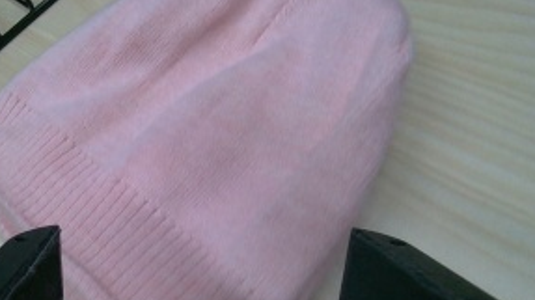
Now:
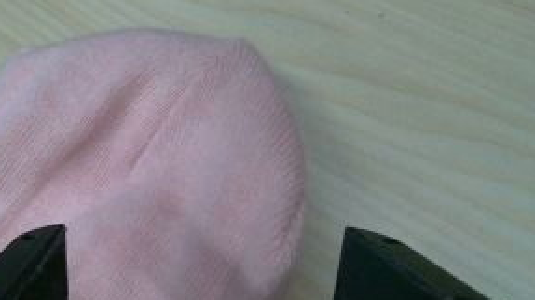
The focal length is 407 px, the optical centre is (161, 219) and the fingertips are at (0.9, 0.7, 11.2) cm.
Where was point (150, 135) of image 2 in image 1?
[272, 16]
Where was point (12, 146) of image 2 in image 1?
[164, 16]
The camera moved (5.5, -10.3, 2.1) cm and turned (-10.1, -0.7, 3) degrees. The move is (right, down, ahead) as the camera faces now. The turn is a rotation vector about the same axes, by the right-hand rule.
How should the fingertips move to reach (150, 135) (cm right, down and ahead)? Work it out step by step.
Match in image 1: (272, 16)
Lens distortion: small
Corrected for the turn = (272, 16) rotated by (10.1, 0.7, -3) degrees = (277, -91)
Shift in y = -91 - 135 = -226 px
Pixels from centre = -91 - 219 = -310 px
Depth = (focal length * move down - pixels from centre * move ahead) / shift = (407 * (-10.3) - (-310) * 2.1) / (-226) = (-4192.1 - (-651)) / (-226) = -3541.1 / (-226) = 15.7 cm
Right of the camera = (x - centre x) * depth / focal length = (150 - 161) * 15.7 / 407 = -0.4 cm
Down from the camera = (y - centre y) * depth / focal length = (135 - 219) * 15.7 / 407 = -3.2 cm
Offset = (right, down, depth) - fingertips = (-0.4, -3.2, 15.7) - (0.9, 0.7, 11.2) = (-1.3, -3.9, 4.5) cm
Would closing now pinch that exact spot? no
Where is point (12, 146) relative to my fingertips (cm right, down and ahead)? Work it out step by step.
Match in image 1: (164, 16)
Lens distortion: small
Corrected for the turn = (164, 16) rotated by (10.1, 0.7, -3) degrees = (156, -83)
Shift in y = -83 - 146 = -229 px
Pixels from centre = -83 - 219 = -302 px
Depth = (focal length * move down - pixels from centre * move ahead) / shift = (407 * (-10.3) - (-302) * 2.1) / (-229) = (-4192.1 - (-634.2)) / (-229) = -3557.9 / (-229) = 15.5 cm
Right of the camera = (x - centre x) * depth / focal length = (12 - 161) * 15.5 / 407 = -5.7 cm
Down from the camera = (y - centre y) * depth / focal length = (146 - 219) * 15.5 / 407 = -2.8 cm
Offset = (right, down, depth) - fingertips = (-5.7, -2.8, 15.5) - (0.9, 0.7, 11.2) = (-6.6, -3.5, 4.3) cm
Would closing now pinch that exact spot? no
